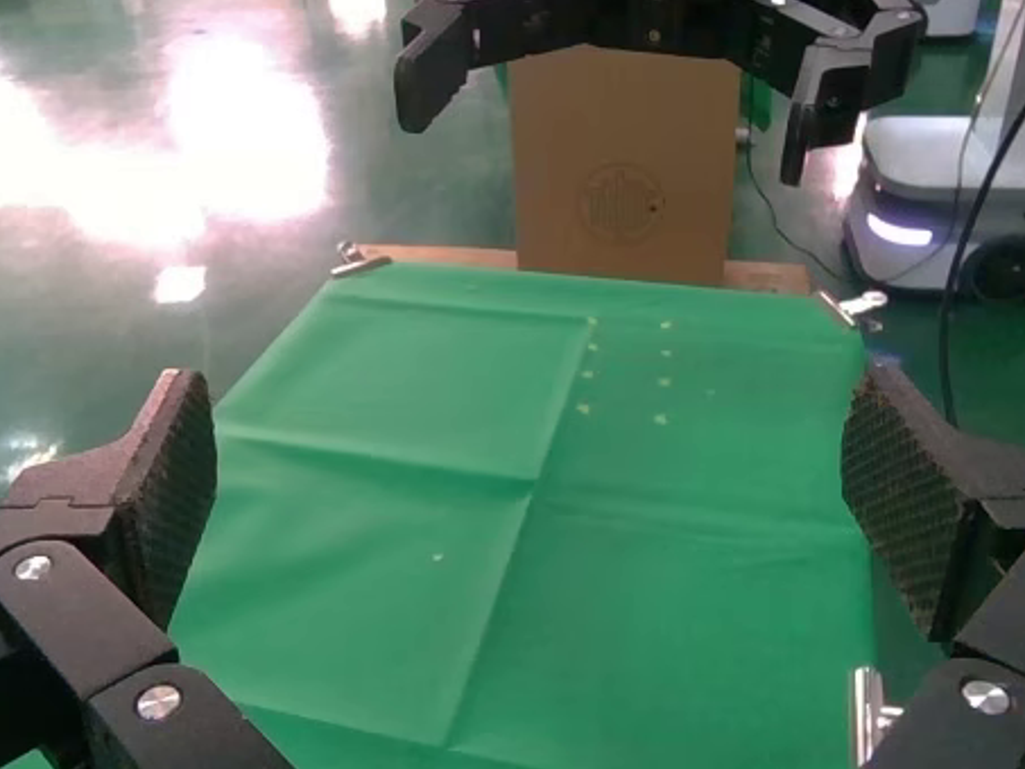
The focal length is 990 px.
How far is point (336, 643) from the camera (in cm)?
72.3
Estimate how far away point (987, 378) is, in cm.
204.3
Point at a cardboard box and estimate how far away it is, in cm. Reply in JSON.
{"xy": [625, 118], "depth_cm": 181.6}
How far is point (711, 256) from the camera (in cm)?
194.7
